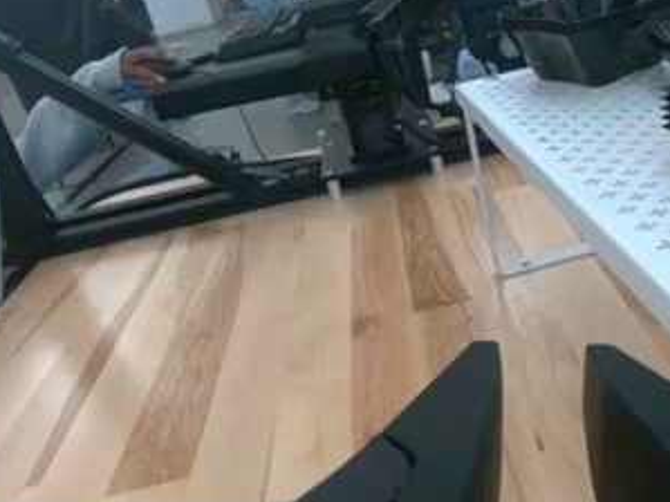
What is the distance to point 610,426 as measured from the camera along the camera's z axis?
0.278 ft

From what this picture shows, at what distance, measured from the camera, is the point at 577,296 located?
0.451 meters

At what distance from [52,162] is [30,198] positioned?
62 mm

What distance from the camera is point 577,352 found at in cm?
39.7

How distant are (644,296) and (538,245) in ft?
1.104

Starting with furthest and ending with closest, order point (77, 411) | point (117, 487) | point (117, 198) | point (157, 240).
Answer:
1. point (117, 198)
2. point (157, 240)
3. point (77, 411)
4. point (117, 487)

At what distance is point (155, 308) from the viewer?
24.41 inches

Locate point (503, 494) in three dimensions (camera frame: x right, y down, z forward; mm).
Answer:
(76, 110, 320)

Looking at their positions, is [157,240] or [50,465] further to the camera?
[157,240]

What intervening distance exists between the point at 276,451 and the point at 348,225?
1.000 ft

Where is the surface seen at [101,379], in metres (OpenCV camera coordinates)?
(-0.154, 0.087, 0.530)

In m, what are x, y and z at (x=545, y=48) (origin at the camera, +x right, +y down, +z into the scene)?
(0.120, -0.117, 0.400)

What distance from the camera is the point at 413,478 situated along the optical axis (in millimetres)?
65

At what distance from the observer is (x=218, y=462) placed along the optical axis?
406 millimetres

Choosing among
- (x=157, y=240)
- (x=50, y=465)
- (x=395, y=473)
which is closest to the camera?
(x=395, y=473)

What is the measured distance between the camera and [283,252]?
65.2 cm

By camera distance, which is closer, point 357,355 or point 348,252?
point 357,355

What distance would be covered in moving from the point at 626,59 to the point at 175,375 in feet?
1.140

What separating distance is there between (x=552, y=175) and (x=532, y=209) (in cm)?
31.9

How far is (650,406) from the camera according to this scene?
0.251ft

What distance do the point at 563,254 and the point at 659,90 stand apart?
0.578 ft

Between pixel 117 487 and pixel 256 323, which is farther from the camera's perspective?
pixel 256 323

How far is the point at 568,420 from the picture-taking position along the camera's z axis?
0.350 m
